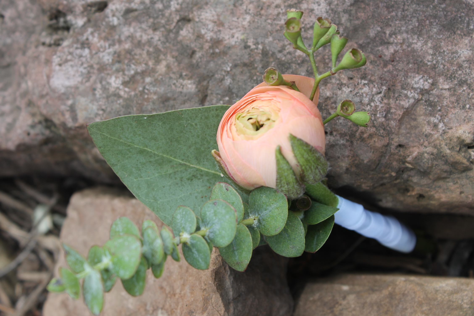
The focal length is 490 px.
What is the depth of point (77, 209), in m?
0.267
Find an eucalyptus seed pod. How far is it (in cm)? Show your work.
Position in the image: (351, 60)
Endpoints: (332, 70), (364, 54)
Size in the image = √((364 − 332)² + (70 − 54)²) = 36 px
Real size ≈ 1.2 cm
Distance from the camera = focal length × real size ÷ size in the image = 490 × 1.2 ÷ 36 = 16.3 cm
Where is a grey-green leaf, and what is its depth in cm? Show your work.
Position in the image: (163, 155)
Endpoints: (94, 142), (220, 172)
Size in the image = √((220 − 94)² + (172 − 142)²) = 130 px
Real size ≈ 5.0 cm
Distance from the camera = focal length × real size ÷ size in the image = 490 × 5.0 ÷ 130 = 18.8 cm
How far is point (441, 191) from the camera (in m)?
0.204
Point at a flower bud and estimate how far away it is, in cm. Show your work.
Position in the image: (270, 133)
Endpoints: (241, 186), (306, 77)
Size in the image = √((306 − 241)² + (186 − 77)²) = 127 px
Real size ≈ 3.9 cm
Distance from the camera = focal length × real size ÷ size in the image = 490 × 3.9 ÷ 127 = 15.0 cm
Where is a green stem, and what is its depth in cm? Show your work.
Position in the image: (315, 74)
Endpoints: (312, 50), (312, 100)
Size in the image = 100 − 50 = 50 px
Real size ≈ 1.6 cm
Distance from the camera = focal length × real size ÷ size in the image = 490 × 1.6 ÷ 50 = 15.7 cm
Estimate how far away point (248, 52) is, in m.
0.210
